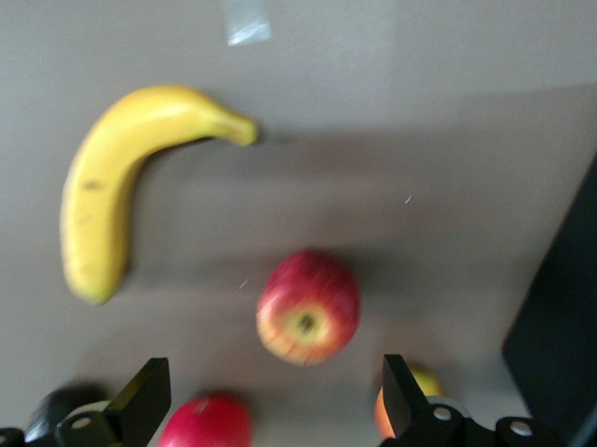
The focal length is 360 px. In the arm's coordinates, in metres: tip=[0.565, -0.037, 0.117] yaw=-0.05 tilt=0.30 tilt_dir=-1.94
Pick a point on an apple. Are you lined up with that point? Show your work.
Apple: pixel (308, 318)
Where the gripper would land: (295, 282)
Offset right in the image ~ 0.009 m
Offset up in the image ~ -0.020 m
Image right, in the arm's axes = (cos(yaw), sin(yaw)) = (cos(-0.05), sin(-0.05)) = (0.999, -0.050)
Image up, in the arm's axes = (-sin(yaw), cos(yaw)) = (0.050, 0.999)
Move = offset right * image right + offset up * image up = 0.009 * (0.999, -0.050) + (-0.020) * (0.050, 0.999) = (0.008, -0.020) m
Target = tip + move = (0.565, -0.037) + (0.008, -0.020) = (0.573, -0.057) m
Distance to move = sqrt(0.008**2 + (-0.020)**2) = 0.022 m
Lined up (within 0.02 m)? 0.022 >= 0.02, so no
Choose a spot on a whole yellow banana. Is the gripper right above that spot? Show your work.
Whole yellow banana: pixel (112, 177)
Where the gripper would land: (295, 282)
Offset right in the image ~ -0.118 m
Offset up in the image ~ 0.066 m
Image right, in the arm's axes = (cos(yaw), sin(yaw)) = (cos(-0.05), sin(-0.05)) = (0.999, -0.050)
Image up, in the arm's axes = (-sin(yaw), cos(yaw)) = (0.050, 0.999)
Move = offset right * image right + offset up * image up = -0.118 * (0.999, -0.050) + 0.066 * (0.050, 0.999) = (-0.115, 0.072) m
Target = tip + move = (0.565, -0.037) + (-0.115, 0.072) = (0.450, 0.035) m
Distance to move = sqrt((-0.115)**2 + 0.072**2) = 0.136 m
Lined up (within 0.02 m)? 0.136 >= 0.02, so no
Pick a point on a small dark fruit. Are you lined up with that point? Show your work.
Small dark fruit: pixel (62, 405)
Where the gripper would land: (295, 282)
Offset right in the image ~ -0.209 m
Offset up in the image ~ -0.136 m
Image right, in the arm's axes = (cos(yaw), sin(yaw)) = (cos(-0.05), sin(-0.05)) = (0.999, -0.050)
Image up, in the arm's axes = (-sin(yaw), cos(yaw)) = (0.050, 0.999)
Move = offset right * image right + offset up * image up = -0.209 * (0.999, -0.050) + (-0.136) * (0.050, 0.999) = (-0.216, -0.125) m
Target = tip + move = (0.565, -0.037) + (-0.216, -0.125) = (0.349, -0.162) m
Distance to move = sqrt((-0.216)**2 + (-0.125)**2) = 0.250 m
Lined up (within 0.02 m)? 0.250 >= 0.02, so no
